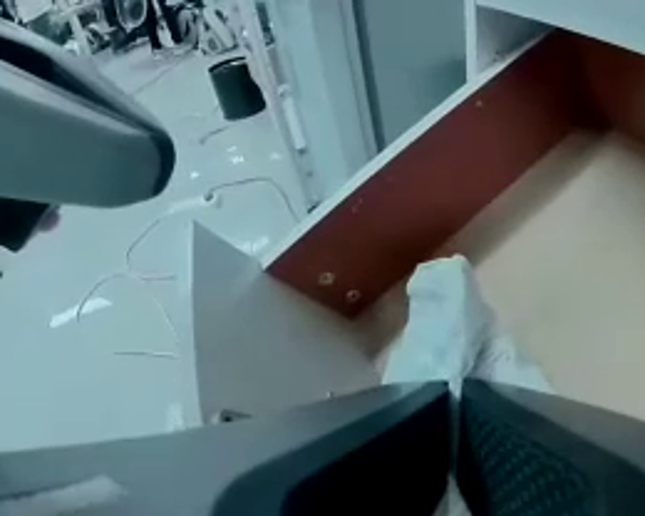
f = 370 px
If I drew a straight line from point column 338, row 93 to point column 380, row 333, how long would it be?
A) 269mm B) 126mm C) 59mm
A) 269mm
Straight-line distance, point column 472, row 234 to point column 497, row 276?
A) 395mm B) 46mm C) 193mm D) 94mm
B) 46mm
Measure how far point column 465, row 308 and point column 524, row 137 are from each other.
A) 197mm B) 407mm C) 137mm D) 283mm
A) 197mm
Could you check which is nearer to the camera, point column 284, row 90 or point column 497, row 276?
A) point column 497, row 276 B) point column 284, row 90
A) point column 497, row 276
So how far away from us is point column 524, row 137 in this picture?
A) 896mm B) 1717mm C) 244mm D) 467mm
C) 244mm
